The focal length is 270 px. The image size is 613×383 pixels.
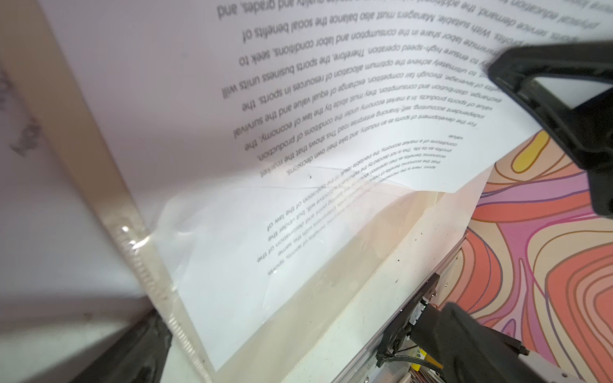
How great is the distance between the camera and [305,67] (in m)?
0.097

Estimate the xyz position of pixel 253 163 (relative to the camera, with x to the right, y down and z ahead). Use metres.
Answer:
(-0.020, -0.010, 0.101)

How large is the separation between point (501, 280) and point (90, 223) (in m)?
0.792

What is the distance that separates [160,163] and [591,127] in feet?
0.650

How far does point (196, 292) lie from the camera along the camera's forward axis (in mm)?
106

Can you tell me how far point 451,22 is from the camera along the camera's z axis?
4.81 inches

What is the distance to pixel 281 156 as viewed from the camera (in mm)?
111

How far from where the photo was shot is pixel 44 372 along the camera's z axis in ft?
0.251

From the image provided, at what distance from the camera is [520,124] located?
172mm

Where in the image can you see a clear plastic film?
(330,264)

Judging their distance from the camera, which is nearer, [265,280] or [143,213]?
[143,213]

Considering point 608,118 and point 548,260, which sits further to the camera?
point 548,260

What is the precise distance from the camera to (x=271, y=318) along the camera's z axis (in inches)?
6.14

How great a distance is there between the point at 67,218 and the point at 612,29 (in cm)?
20.3

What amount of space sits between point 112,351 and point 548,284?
2.535ft

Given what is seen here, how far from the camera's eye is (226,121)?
8.6 centimetres

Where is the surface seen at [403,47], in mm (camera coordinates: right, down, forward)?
(46, -65, 126)

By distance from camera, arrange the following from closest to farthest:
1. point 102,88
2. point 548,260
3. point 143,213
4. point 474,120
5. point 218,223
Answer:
point 102,88, point 143,213, point 218,223, point 474,120, point 548,260
